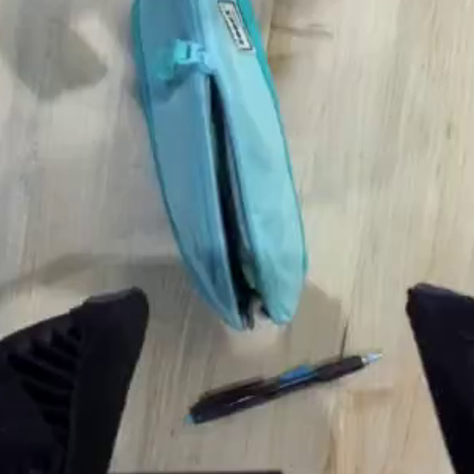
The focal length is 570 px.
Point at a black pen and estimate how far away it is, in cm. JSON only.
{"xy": [280, 385], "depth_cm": 40.7}
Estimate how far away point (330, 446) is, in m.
0.425
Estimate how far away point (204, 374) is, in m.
0.401
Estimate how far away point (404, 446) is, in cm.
43.7
